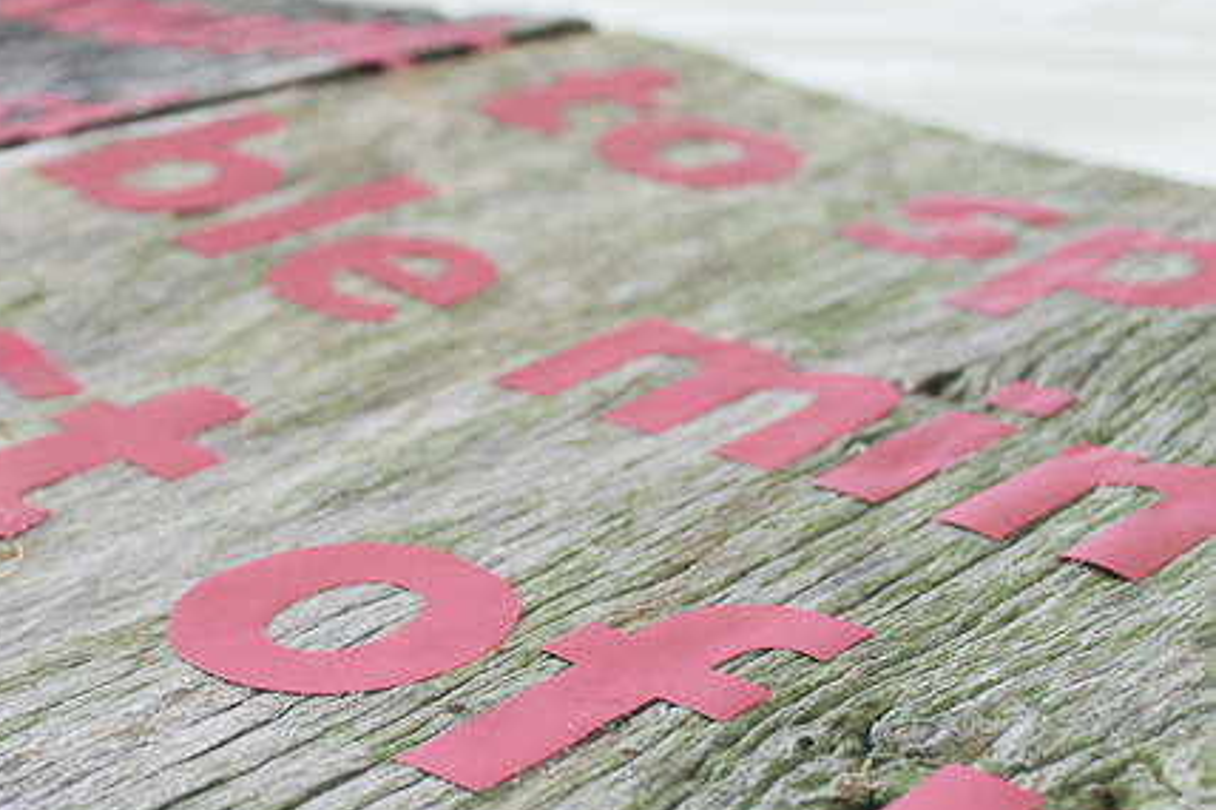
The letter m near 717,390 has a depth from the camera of 0.364 meters.
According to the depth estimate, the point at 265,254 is 0.418 meters from the camera.
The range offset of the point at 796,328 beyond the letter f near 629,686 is 0.095 meters.
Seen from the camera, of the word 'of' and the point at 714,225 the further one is the point at 714,225.
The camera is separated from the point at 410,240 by 0.423 meters.
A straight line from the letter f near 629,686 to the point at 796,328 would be 0.113 meters long.
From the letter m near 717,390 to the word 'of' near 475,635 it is 0.079 meters.
